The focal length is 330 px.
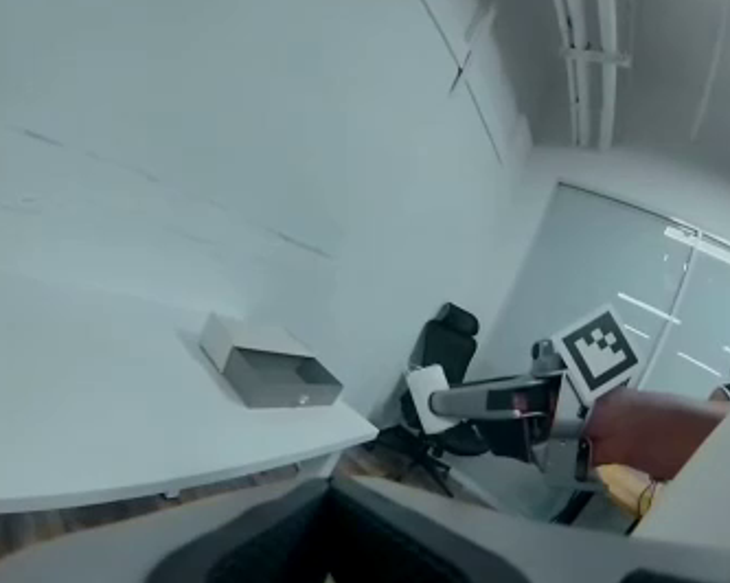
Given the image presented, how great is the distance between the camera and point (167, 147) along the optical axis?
634mm

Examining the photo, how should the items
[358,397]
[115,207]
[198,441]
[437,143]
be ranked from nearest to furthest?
1. [198,441]
2. [115,207]
3. [437,143]
4. [358,397]

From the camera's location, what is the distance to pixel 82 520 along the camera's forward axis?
0.635 meters

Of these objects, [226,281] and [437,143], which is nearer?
[226,281]

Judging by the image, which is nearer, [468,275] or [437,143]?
[437,143]

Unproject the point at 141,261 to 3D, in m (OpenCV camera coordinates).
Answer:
(-0.525, -0.079, 0.679)

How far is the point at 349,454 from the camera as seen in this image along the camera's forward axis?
1875mm

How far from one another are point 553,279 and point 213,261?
2201 millimetres

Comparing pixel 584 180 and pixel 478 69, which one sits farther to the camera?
pixel 584 180

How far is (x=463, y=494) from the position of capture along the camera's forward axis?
2.020 m

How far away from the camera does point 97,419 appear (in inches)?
11.84

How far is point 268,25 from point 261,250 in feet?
1.998

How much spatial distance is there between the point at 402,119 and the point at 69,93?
104.9cm

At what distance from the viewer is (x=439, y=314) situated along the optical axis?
2.158 m

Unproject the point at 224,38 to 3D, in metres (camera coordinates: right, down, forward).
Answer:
(-0.303, -0.593, 0.625)

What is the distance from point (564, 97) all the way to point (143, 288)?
3061 mm

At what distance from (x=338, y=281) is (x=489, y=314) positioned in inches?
60.02

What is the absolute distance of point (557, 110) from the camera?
229.7 centimetres

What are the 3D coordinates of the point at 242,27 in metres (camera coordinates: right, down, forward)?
(-0.268, -0.632, 0.641)

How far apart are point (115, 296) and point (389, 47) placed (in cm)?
112.6

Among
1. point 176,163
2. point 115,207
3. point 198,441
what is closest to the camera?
point 198,441

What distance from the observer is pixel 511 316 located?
7.564 ft

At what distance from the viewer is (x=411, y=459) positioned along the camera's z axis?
2.064m
